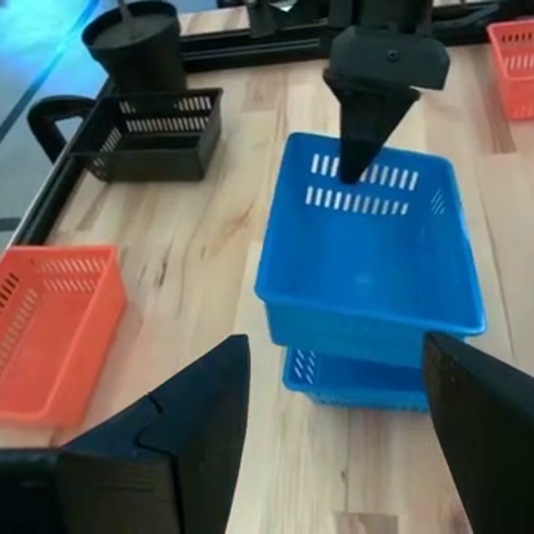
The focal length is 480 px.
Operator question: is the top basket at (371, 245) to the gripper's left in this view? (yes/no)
no
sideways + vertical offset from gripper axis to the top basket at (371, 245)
right 1.8 inches, then down 1.7 inches
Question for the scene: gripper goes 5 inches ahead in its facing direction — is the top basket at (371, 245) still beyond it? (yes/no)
yes
